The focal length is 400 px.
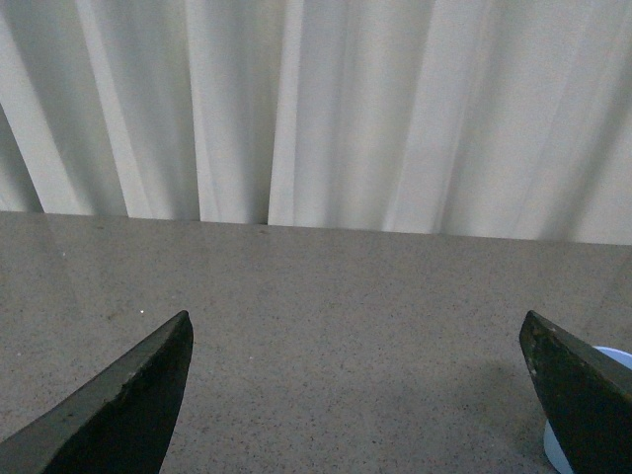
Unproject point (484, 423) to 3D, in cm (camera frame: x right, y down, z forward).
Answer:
(16.0, 17.1, 37.0)

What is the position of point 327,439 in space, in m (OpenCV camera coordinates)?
(0.011, 0.178, 0.354)

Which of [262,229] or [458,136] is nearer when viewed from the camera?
[458,136]

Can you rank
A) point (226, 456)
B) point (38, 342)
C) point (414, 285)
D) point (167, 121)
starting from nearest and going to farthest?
point (226, 456) → point (38, 342) → point (414, 285) → point (167, 121)

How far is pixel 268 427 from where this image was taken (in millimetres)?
363

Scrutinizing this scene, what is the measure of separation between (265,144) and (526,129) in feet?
1.30

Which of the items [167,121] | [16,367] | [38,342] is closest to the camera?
[16,367]

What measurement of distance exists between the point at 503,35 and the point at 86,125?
641mm

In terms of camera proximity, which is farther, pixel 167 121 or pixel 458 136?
pixel 167 121

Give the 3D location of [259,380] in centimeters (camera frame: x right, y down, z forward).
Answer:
(-5.8, 14.3, 40.8)

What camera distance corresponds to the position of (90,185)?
0.70 m

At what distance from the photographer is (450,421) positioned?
371mm

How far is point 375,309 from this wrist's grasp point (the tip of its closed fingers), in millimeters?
417

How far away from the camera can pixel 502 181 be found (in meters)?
0.61

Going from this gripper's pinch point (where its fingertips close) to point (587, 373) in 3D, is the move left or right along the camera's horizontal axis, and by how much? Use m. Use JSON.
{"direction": "right", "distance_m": 0.045}

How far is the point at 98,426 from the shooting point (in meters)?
0.06

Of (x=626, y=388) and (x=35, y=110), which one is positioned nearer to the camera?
(x=626, y=388)

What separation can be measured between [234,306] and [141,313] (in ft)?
0.38

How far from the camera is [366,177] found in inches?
25.67

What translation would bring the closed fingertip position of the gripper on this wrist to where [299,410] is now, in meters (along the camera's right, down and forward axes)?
(-0.024, 0.140, 0.278)

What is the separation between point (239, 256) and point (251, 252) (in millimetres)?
20

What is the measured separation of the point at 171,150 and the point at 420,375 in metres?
0.52

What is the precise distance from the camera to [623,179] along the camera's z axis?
0.60m

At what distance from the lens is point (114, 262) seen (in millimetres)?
591

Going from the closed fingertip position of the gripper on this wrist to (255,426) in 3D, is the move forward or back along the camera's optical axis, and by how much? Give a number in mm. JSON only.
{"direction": "forward", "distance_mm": 262}

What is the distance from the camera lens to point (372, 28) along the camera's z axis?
1.749ft

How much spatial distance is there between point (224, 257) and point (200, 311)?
0.13m
